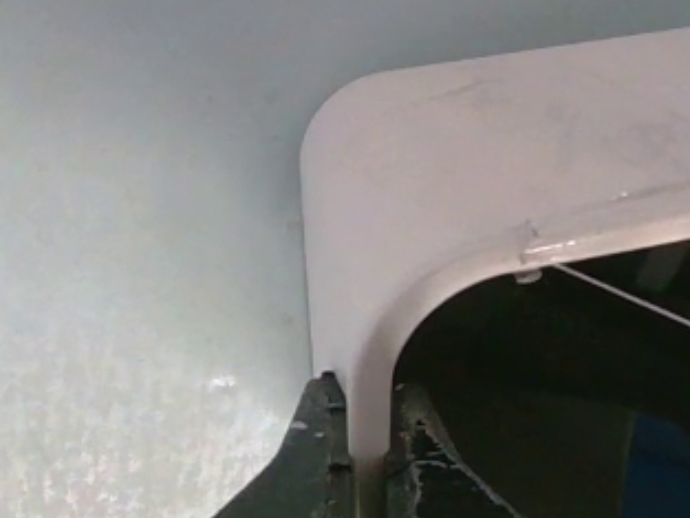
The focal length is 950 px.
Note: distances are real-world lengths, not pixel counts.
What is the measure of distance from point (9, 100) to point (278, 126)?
0.040m

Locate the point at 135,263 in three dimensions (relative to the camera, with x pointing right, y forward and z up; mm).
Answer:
(-32, 149, -1)

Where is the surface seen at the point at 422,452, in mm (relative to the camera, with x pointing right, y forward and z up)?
(9, 110, -23)

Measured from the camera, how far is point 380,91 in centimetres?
14.7

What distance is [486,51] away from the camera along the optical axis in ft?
0.525

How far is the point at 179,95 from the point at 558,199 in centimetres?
5.9

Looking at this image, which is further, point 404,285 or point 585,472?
point 585,472

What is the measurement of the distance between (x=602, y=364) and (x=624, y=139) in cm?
3.1

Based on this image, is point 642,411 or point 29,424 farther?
point 29,424

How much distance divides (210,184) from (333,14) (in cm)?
3.2

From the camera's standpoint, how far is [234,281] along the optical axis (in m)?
0.159

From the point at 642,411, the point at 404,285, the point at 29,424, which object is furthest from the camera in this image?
the point at 29,424

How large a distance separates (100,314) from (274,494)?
6.3 cm

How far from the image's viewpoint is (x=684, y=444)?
0.423 ft

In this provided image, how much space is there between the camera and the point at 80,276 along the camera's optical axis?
0.145 metres

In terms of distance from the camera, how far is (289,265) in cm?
16.3

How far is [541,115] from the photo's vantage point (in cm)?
13.0

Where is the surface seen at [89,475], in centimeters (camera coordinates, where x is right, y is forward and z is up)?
(-4.4, 16.5, -3.7)

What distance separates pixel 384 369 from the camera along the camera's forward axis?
0.102 metres

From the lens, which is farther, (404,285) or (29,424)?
(29,424)

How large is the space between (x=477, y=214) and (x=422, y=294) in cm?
1.3

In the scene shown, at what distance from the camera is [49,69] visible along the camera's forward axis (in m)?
0.127

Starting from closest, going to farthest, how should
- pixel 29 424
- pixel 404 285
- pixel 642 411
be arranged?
1. pixel 404 285
2. pixel 642 411
3. pixel 29 424
